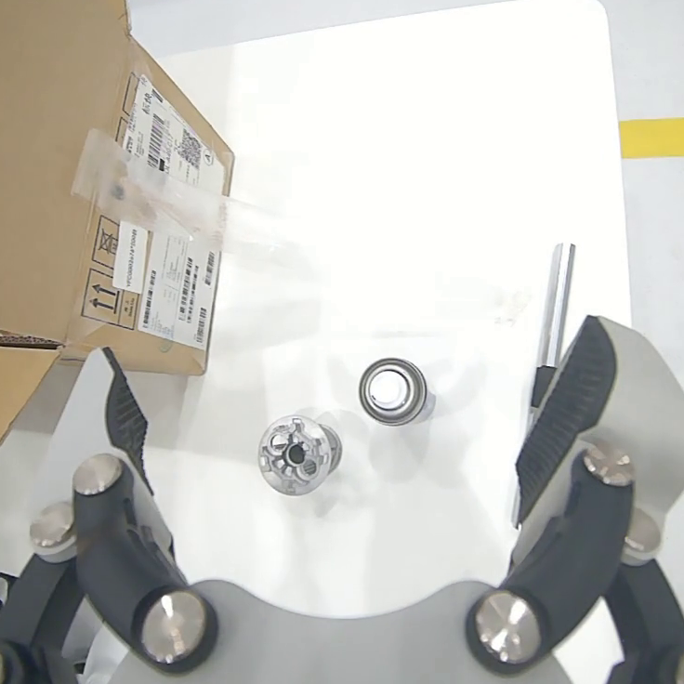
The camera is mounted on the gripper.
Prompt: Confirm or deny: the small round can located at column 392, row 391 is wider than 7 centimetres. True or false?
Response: False

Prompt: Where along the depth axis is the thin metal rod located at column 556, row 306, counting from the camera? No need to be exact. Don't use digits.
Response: Thirty-six centimetres

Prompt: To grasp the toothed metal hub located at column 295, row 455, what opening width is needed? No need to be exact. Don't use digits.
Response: Six centimetres

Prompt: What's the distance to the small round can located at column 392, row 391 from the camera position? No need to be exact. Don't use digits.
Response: Twenty-seven centimetres

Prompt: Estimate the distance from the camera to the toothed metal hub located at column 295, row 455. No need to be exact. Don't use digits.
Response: Thirty-three centimetres

